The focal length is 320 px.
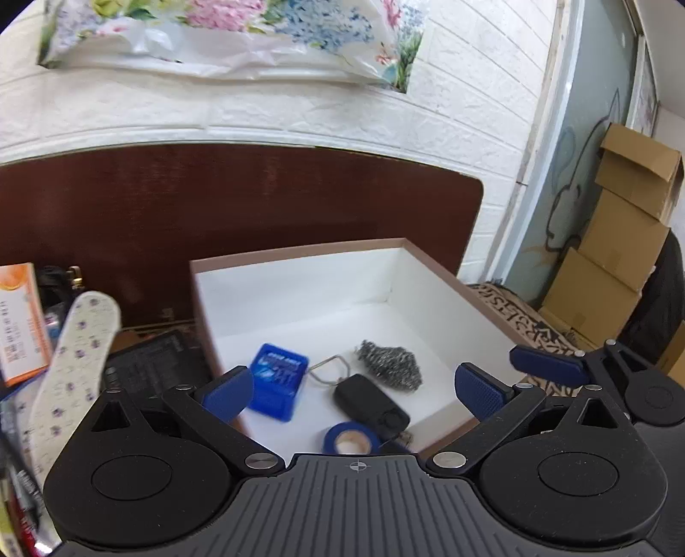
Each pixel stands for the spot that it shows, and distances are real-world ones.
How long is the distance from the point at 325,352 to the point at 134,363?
0.780 feet

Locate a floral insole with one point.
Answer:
(72, 364)

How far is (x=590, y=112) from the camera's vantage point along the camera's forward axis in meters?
0.723

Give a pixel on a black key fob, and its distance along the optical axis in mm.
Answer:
[370, 405], 331 mm

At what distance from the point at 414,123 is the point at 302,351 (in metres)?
0.381

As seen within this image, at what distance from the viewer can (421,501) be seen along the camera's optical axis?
48 mm

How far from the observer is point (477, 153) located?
568 mm

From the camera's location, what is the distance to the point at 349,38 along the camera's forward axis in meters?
0.272

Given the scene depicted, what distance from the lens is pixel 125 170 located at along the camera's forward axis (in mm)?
250

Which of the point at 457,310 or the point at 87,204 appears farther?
the point at 457,310

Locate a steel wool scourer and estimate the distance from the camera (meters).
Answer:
(389,364), 0.372 meters

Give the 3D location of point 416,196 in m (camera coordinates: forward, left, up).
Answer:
(0.483, -0.097, 0.150)

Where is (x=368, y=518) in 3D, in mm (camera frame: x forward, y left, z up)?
(45, -2, -39)

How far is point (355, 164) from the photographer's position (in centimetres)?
39.8

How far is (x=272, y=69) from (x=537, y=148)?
0.664 meters

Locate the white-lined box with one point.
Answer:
(299, 282)

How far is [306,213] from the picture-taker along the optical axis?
0.401 metres

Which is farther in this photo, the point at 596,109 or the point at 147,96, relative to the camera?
the point at 596,109

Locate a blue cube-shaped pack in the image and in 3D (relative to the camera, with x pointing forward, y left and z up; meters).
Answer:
[278, 385], at (0.290, 0.073, -0.090)

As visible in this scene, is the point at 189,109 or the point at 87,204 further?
the point at 189,109

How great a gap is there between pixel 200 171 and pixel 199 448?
0.319m

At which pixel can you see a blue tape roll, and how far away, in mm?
(351, 441), 297 mm

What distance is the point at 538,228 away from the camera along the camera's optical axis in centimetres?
86.5
